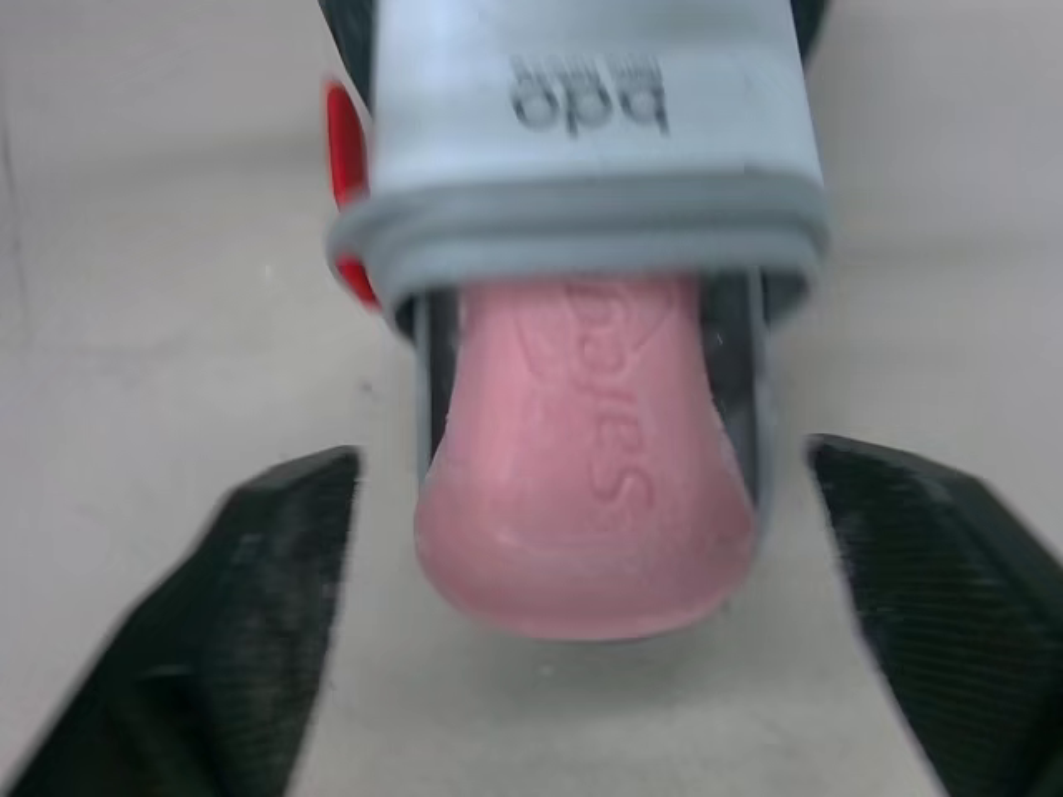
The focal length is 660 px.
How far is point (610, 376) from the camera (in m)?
0.086
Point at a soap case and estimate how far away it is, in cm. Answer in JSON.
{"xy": [582, 118], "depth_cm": 9.1}
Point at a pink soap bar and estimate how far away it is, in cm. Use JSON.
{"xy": [585, 475], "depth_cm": 8.4}
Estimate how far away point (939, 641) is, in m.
0.069
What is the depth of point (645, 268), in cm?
8.7
